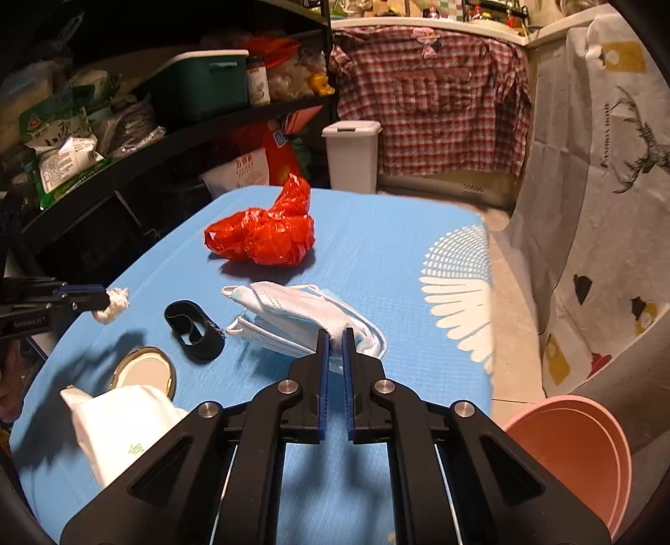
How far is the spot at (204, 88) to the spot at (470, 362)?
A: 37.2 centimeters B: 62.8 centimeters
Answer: B
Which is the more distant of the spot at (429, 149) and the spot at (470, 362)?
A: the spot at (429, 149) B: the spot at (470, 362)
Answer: A
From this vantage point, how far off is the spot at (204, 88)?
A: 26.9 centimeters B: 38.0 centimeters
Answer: B
